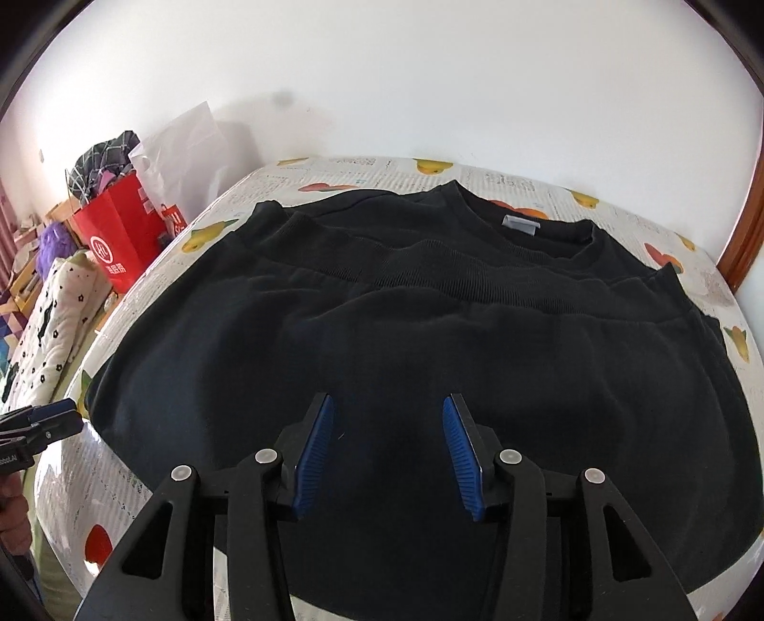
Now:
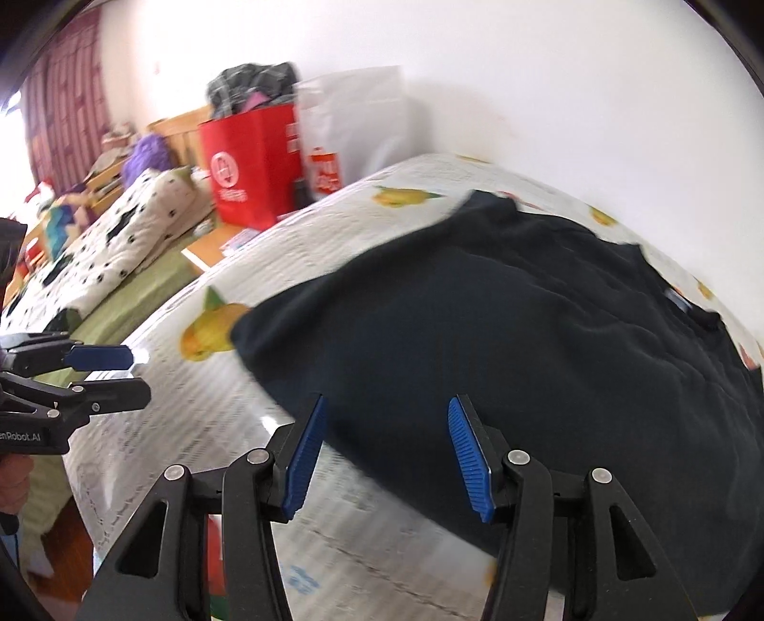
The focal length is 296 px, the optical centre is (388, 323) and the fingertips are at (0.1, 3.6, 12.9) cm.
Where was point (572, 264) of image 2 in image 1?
[337, 243]
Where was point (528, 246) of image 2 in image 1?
[280, 247]
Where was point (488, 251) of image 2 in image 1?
[242, 270]
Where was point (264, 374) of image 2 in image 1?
[116, 444]
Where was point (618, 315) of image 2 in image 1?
[382, 282]
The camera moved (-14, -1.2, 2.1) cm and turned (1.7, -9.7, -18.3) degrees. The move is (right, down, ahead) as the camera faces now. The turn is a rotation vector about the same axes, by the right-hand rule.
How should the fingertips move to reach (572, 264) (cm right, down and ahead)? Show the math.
Match in image 1: (337, 243)
Lens distortion: too large to triangulate
Depth by eye: about 22.0 cm
Right of the camera: about 16.3 cm
Down from the camera: about -5.2 cm
Offset = (right, down, depth) - fingertips = (16.3, -5.2, 22.0) - (0.1, 3.6, 12.9) = (16.2, -8.8, 9.1) cm
Between the fingers? no
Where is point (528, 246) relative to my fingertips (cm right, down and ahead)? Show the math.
Match in image 1: (280, 247)
Lens distortion: too large to triangulate
Depth by eye: about 22.4 cm
Right of the camera: about 11.9 cm
Down from the camera: about -6.6 cm
Offset = (right, down, depth) - fingertips = (11.9, -6.6, 22.4) - (0.1, 3.6, 12.9) = (11.8, -10.2, 9.5) cm
Between the fingers? no
